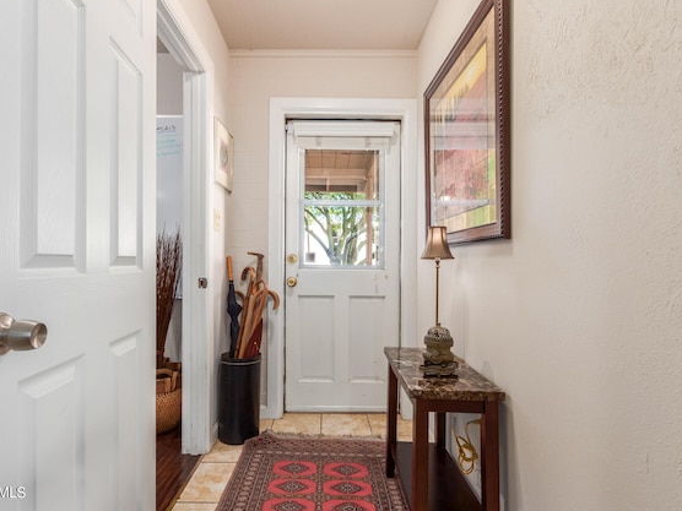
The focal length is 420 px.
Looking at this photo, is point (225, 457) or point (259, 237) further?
point (259, 237)

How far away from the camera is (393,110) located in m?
2.77

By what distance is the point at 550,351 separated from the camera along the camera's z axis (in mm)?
1155

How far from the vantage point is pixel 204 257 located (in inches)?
86.9

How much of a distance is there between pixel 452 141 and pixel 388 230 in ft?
3.30

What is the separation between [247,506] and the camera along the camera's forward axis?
1.75 m

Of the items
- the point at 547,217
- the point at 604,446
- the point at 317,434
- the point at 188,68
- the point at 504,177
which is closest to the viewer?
the point at 604,446

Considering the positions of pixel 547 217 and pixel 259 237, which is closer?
pixel 547 217

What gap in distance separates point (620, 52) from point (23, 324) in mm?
1236

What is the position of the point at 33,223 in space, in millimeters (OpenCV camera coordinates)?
(-563, -58, 756)

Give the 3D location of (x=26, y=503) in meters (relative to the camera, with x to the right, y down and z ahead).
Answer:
(-0.56, 0.44, 0.74)

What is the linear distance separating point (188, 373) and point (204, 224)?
786 millimetres

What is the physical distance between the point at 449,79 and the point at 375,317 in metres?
1.57

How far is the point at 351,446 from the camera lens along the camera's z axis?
2.34 m

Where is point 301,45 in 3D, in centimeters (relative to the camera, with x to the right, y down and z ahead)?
(-26, -135, 269)

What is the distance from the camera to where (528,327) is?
1.28 meters

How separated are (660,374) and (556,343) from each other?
13.7 inches

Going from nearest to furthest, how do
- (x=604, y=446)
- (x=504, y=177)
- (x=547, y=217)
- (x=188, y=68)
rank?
(x=604, y=446)
(x=547, y=217)
(x=504, y=177)
(x=188, y=68)

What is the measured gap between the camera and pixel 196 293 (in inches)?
86.8

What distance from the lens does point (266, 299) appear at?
2.66 meters

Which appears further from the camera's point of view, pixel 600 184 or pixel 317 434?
pixel 317 434

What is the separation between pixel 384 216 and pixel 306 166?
0.64 m

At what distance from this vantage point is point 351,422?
271 cm
